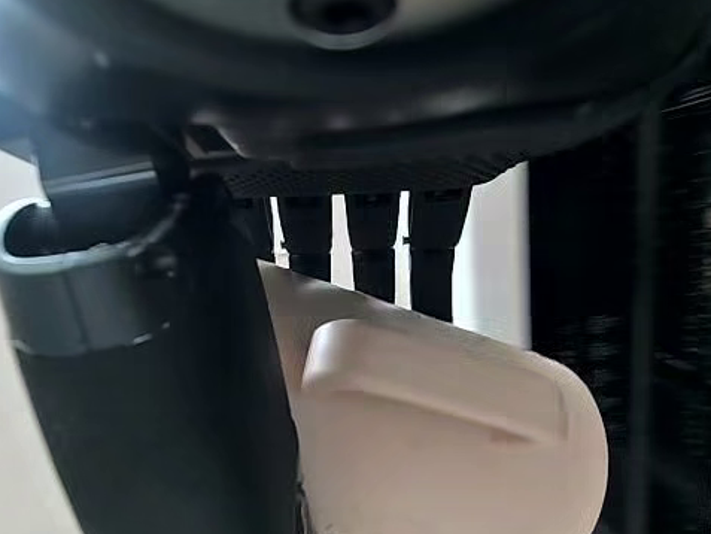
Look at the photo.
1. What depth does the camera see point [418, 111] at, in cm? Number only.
5.1
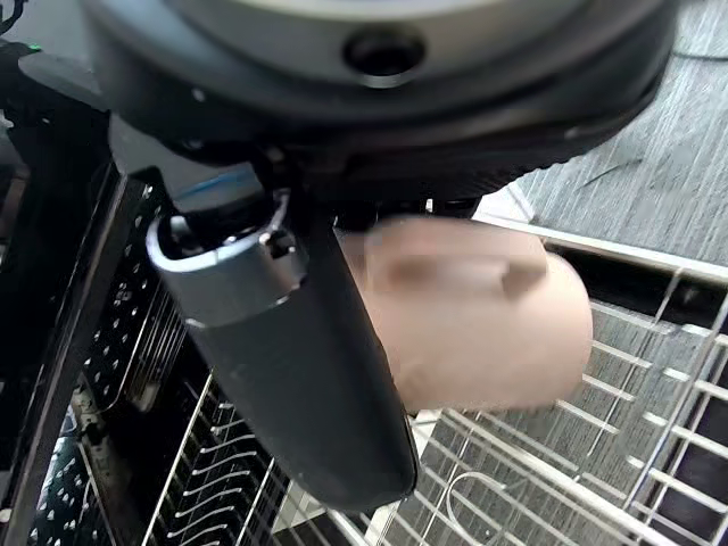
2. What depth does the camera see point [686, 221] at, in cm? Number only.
52.1
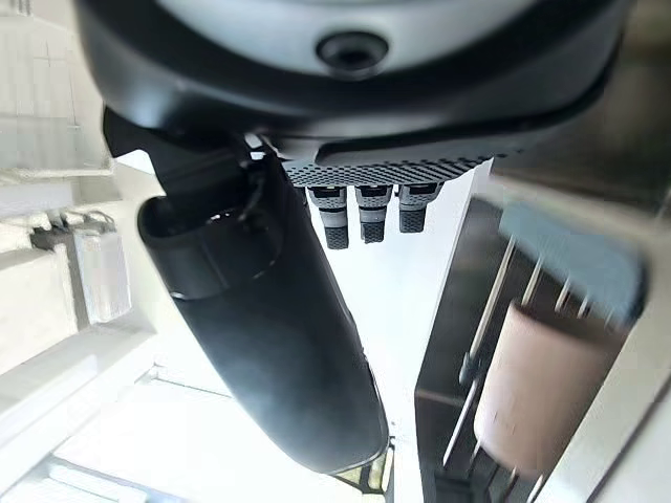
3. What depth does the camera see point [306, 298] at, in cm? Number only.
6.5
